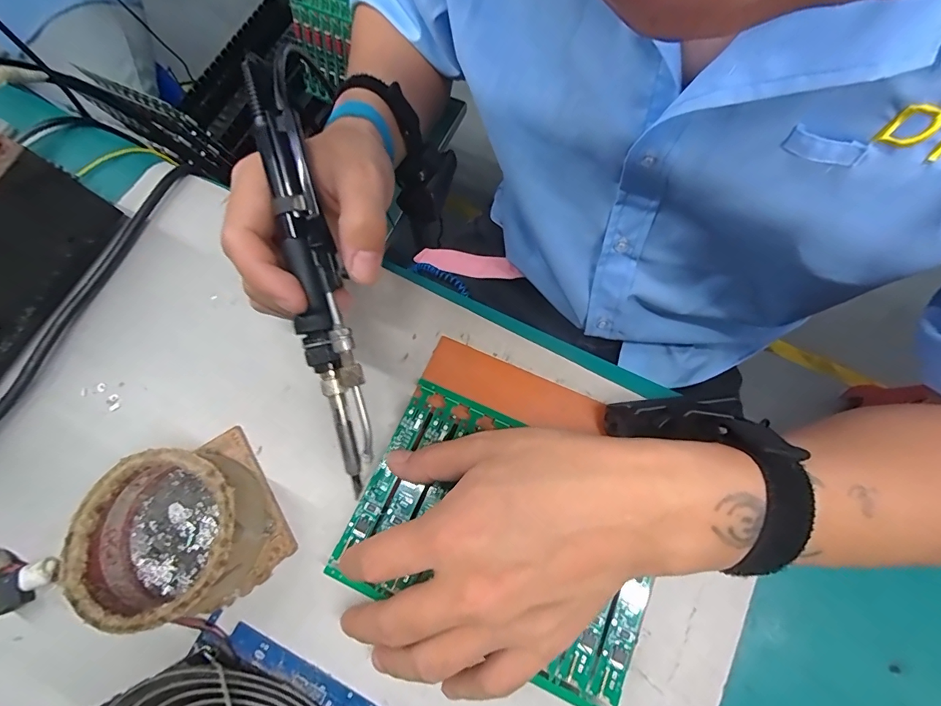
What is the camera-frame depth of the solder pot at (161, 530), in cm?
22.9
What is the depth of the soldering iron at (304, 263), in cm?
20.6
